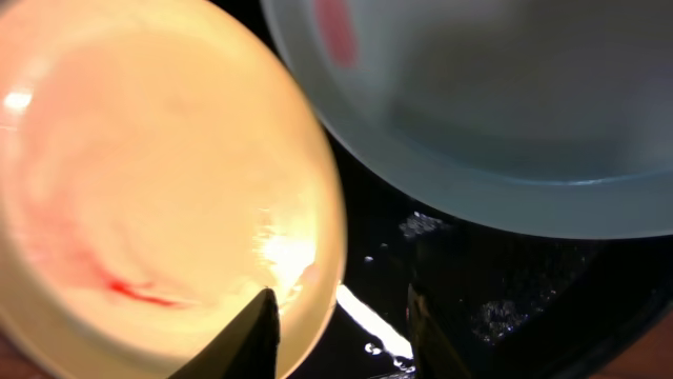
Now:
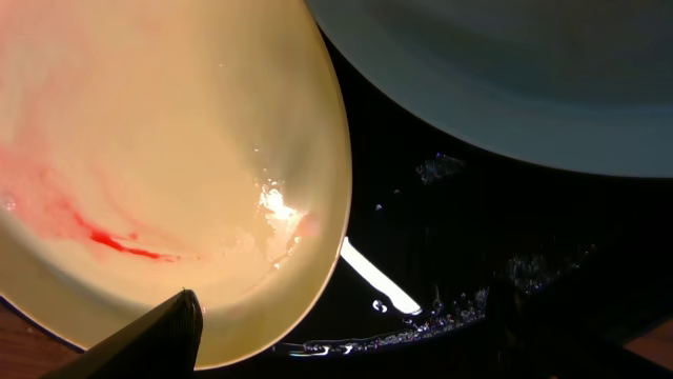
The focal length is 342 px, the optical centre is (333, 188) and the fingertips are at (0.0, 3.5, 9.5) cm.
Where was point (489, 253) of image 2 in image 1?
[466, 299]
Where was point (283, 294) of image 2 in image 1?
[285, 338]
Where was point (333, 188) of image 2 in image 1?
[331, 243]
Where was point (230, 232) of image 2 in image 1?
[237, 281]
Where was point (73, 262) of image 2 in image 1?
[89, 311]
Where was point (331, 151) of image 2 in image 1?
[329, 211]
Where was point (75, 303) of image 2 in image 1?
[89, 349]
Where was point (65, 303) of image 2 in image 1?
[80, 349]
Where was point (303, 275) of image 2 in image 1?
[304, 319]
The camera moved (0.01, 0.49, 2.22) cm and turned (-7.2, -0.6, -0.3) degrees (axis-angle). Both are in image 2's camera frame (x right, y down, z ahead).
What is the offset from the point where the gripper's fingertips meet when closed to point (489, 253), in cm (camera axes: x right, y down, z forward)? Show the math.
Match in image 1: (466, 299)
Lens distortion: small
Corrected for the turn = (466, 299) rotated by (7.2, 0.6, 0.3) degrees = (465, 254)
Parallax in x = 465 - 489 = -24 px
Pixels from centre = 465 - 333 = 132 px
Depth = (focal length * move right - pixels from centre * move ahead) / parallax = (342 * 0.01 - 132 * 2.22) / (-24) = (3.42 - 293.04) / (-24) = -289.62 / (-24) = 12.1 cm
Right of the camera = (x - centre x) * depth / focal length = (489 - 333) * 12.1 / 342 = 5.5 cm
Down from the camera = (y - centre y) * depth / focal length = (253 - 188) * 12.1 / 342 = 2.3 cm
From the fingertips = (right, down, depth) - fingertips = (5.5, 2.3, 12.1) - (0.0, 3.5, 9.5) = (5.5, -1.2, 2.6) cm
Would closing now pinch that exact spot? no
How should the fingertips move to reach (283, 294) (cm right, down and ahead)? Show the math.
Match in image 1: (285, 338)
Lens distortion: small
Corrected for the turn = (285, 338) rotated by (7.2, 0.6, 0.3) degrees = (290, 289)
Parallax in x = 290 - 283 = 7 px, too small to triangulate
Estimated depth ~ 13.6 cm
Right of the camera = (x - centre x) * depth / focal length = (283 - 333) * 13.6 / 342 = -2.0 cm
Down from the camera = (y - centre y) * depth / focal length = (294 - 188) * 13.6 / 342 = 4.2 cm
From the fingertips = (right, down, depth) - fingertips = (-2.0, 4.2, 13.6) - (0.0, 3.5, 9.5) = (-2.0, 0.7, 4.1) cm
Would closing now pinch that exact spot? no
